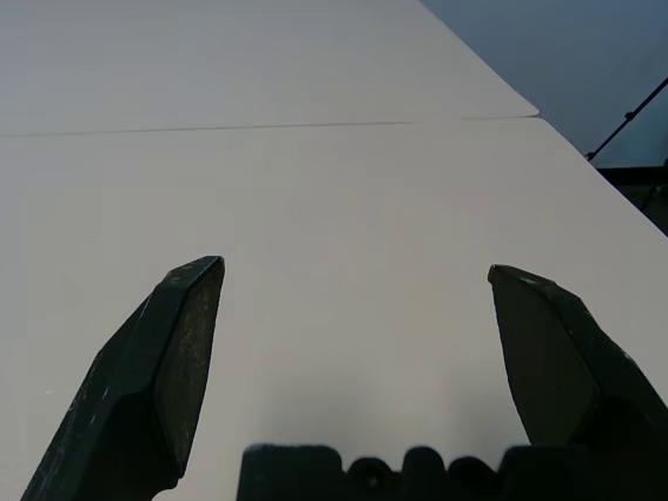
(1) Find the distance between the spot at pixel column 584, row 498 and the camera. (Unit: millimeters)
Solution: 62 mm
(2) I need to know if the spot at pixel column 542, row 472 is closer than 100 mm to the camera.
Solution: yes
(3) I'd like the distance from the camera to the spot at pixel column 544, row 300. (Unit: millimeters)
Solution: 101 mm
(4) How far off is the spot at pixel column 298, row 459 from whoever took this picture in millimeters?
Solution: 65 mm
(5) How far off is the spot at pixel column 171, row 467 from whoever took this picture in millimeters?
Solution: 78 mm
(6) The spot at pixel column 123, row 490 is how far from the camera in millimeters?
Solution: 65 mm
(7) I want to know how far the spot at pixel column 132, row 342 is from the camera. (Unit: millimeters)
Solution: 74 mm
